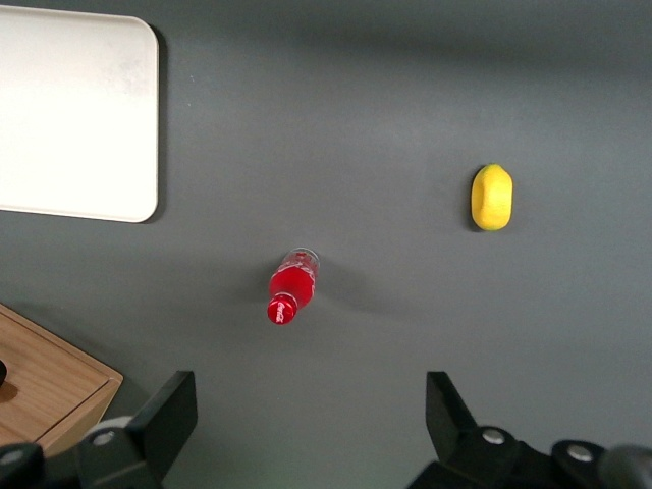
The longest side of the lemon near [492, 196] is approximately 8.7 cm.
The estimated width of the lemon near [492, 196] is 5.4 cm.
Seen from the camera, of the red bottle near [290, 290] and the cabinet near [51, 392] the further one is the cabinet.
